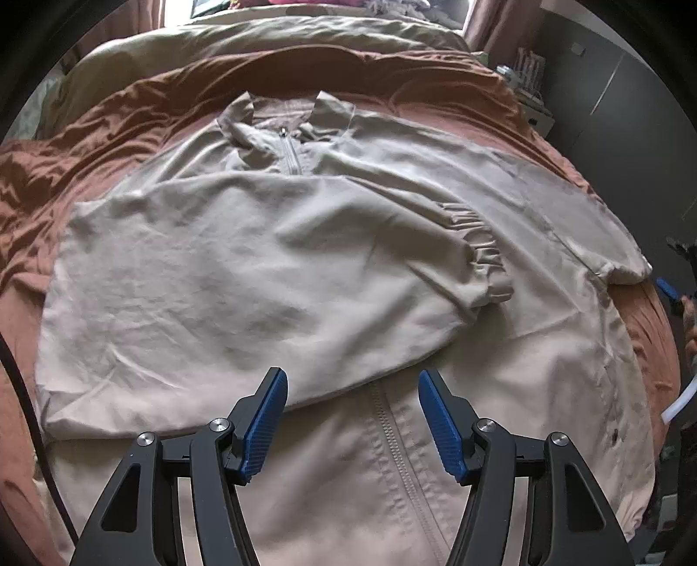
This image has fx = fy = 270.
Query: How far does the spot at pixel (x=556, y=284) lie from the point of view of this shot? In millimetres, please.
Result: ~229 millimetres.
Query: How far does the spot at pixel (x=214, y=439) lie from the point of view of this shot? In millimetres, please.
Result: ~65 millimetres.
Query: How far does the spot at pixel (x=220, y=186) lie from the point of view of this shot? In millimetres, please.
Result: ~226 millimetres.
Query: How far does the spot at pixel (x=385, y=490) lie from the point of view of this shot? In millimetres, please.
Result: ~136 millimetres.
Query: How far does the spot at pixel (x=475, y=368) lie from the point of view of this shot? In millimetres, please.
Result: ~180 millimetres.
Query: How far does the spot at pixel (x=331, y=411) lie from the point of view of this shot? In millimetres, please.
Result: ~157 millimetres.
